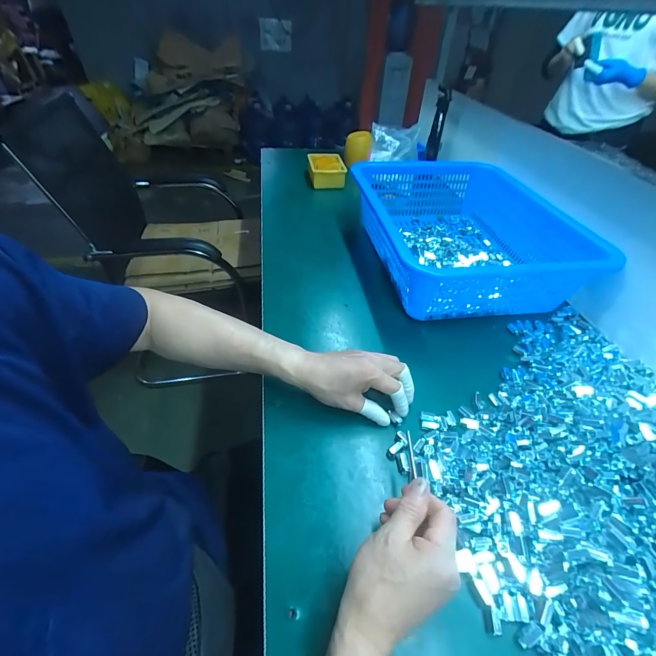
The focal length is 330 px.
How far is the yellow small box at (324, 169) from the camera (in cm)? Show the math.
Endpoints: (308, 170), (347, 170)
True span ≈ 11.7 cm
Span in pixels = 347 - 308 = 39 px
Depth = focal length * true span / span in pixels = 330 * 11.7 / 39 = 99.0 cm
